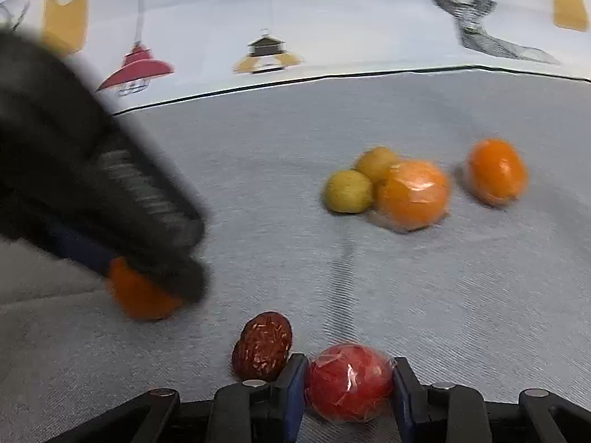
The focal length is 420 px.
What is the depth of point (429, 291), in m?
0.20
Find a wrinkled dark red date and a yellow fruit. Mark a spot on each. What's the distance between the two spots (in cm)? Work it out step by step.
Wrinkled dark red date: at (262, 348), depth ≈ 16.5 cm
Yellow fruit: at (346, 191), depth ≈ 23.1 cm
Offset in the image plane ≈ 8.2 cm
Depth offset = 23.1 - 16.5 = 6.6 cm
Distance = √(offset in the image plane² + depth offset²) = √(8.2² + 6.6²) = 10.5 cm
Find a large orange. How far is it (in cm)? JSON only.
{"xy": [143, 300], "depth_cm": 16.0}
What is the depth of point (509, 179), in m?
0.23
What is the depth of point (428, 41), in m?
0.40
